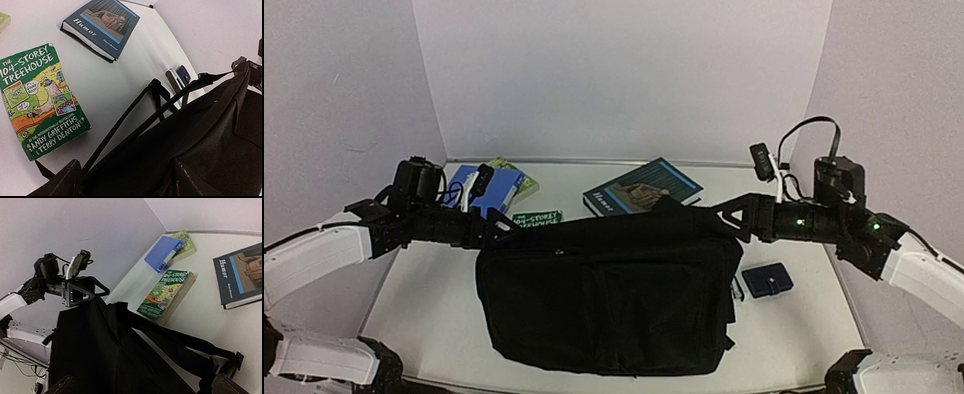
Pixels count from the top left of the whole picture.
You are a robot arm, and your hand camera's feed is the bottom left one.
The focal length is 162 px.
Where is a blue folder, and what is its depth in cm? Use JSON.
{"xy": [164, 252], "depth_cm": 64.9}
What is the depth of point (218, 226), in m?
0.60
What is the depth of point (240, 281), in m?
0.37
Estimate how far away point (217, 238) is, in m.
0.57
